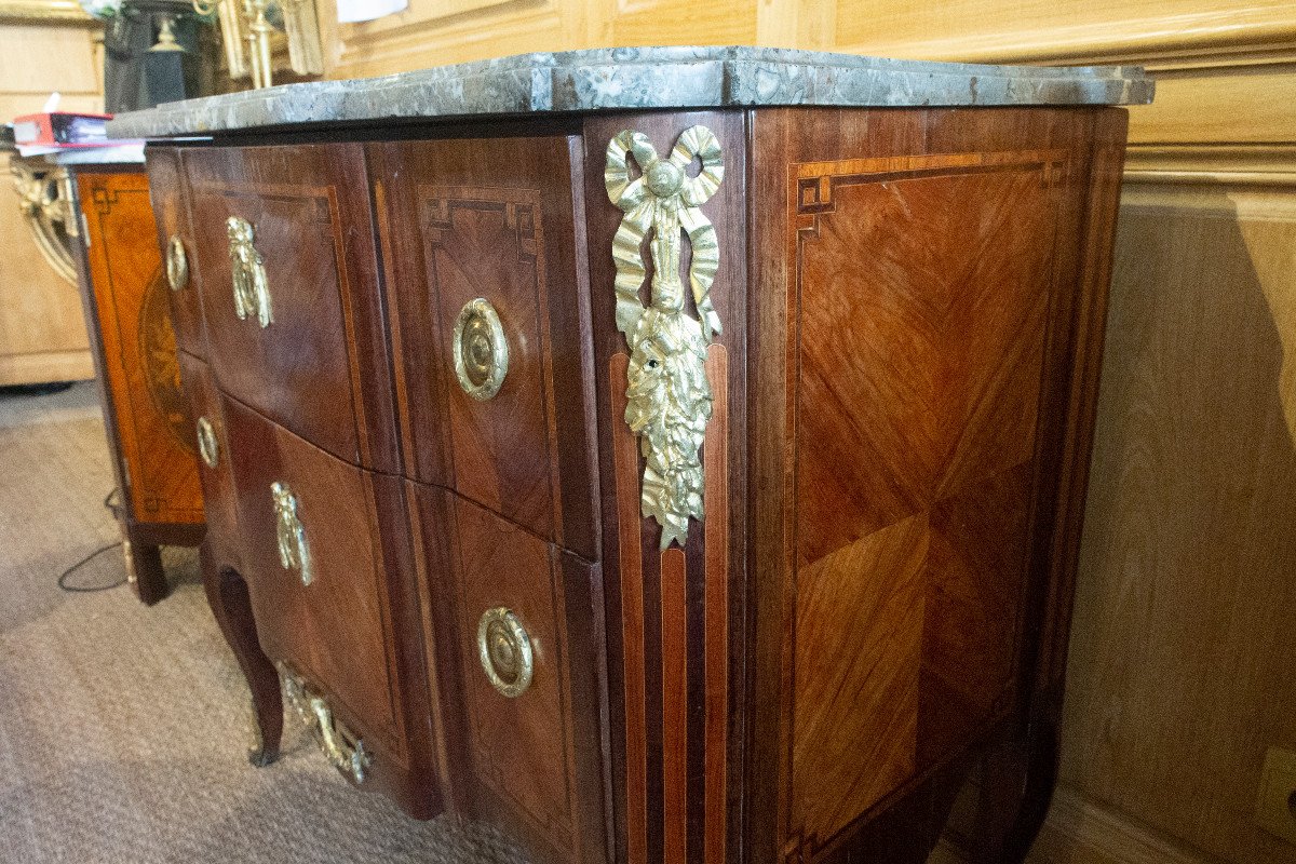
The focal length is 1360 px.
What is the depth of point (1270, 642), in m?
1.52
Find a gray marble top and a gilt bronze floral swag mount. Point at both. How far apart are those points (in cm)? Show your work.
Gray marble top: pixel (644, 85), depth ≈ 106.2 cm
Gilt bronze floral swag mount: pixel (666, 312), depth ≈ 111.0 cm
Offset across the image ≈ 17.4 cm
Depth offset = 111.0 − 106.2 = 4.8 cm
Straight-line distance = √(offset across the image² + depth offset²) = √(17.4² + 4.8²) = 18.0 cm
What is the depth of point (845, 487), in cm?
124.5
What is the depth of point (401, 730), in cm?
146.0
